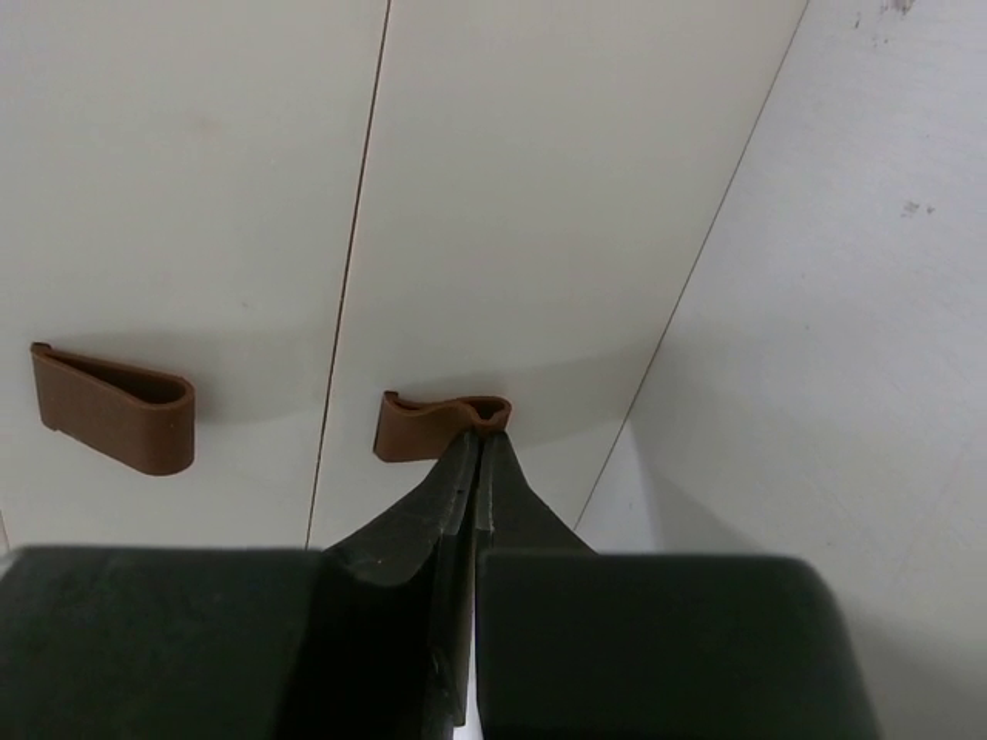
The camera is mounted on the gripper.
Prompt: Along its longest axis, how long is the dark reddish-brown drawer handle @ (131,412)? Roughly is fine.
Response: around 35 mm

